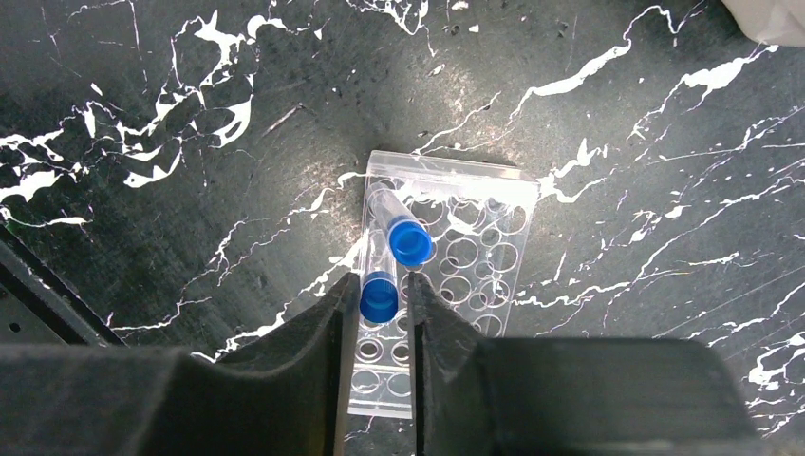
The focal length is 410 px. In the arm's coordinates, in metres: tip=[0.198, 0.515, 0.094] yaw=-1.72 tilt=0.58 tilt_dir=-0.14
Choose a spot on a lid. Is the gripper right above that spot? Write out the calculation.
Lid: at (378, 294)
Going straight down, the gripper lands at: (381, 280)
Offset right in the image ≈ 0.000 m
Offset up in the image ≈ 0.001 m
Image right, in the arm's axes = (cos(yaw), sin(yaw)) = (cos(-1.72), sin(-1.72)) = (-0.149, -0.989)
Image up, in the arm's axes = (-sin(yaw), cos(yaw)) = (0.989, -0.149)
Move = offset right · image right + offset up · image up = 0.000 · (-0.149, -0.989) + 0.001 · (0.989, -0.149) = (0.001, 0.000) m
Goal = tip + move = (0.198, 0.515) + (0.001, 0.000) = (0.199, 0.515) m
Distance to move = √(0.001² + 0.000²) = 0.001 m
Lined up (within 0.02 m)? 0.001 < 0.02, so yes
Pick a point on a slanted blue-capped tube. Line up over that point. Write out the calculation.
Slanted blue-capped tube: at (406, 235)
Going straight down, the gripper lands at: (381, 280)
Offset right in the image ≈ 0.009 m
Offset up in the image ≈ 0.022 m
Image right, in the arm's axes = (cos(yaw), sin(yaw)) = (cos(-1.72), sin(-1.72)) = (-0.149, -0.989)
Image up, in the arm's axes = (-sin(yaw), cos(yaw)) = (0.989, -0.149)
Move = offset right · image right + offset up · image up = 0.009 · (-0.149, -0.989) + 0.022 · (0.989, -0.149) = (0.020, -0.012) m
Goal = tip + move = (0.198, 0.515) + (0.020, -0.012) = (0.218, 0.503) m
Distance to move = √(0.020² + (-0.012)²) = 0.023 m
Lined up already (within 0.02 m)? 0.023 ≥ 0.02, so no
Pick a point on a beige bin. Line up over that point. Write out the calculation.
Beige bin: at (776, 32)
Going straight down, the gripper lands at: (381, 280)
Offset right in the image ≈ 0.163 m
Offset up in the image ≈ 0.090 m
Image right, in the arm's axes = (cos(yaw), sin(yaw)) = (cos(-1.72), sin(-1.72)) = (-0.149, -0.989)
Image up, in the arm's axes = (-sin(yaw), cos(yaw)) = (0.989, -0.149)
Move = offset right · image right + offset up · image up = 0.163 · (-0.149, -0.989) + 0.090 · (0.989, -0.149) = (0.065, -0.175) m
Goal = tip + move = (0.198, 0.515) + (0.065, -0.175) = (0.263, 0.340) m
Distance to move = √(0.065² + (-0.175)²) = 0.187 m
Lined up already (within 0.02 m)? 0.187 ≥ 0.02, so no
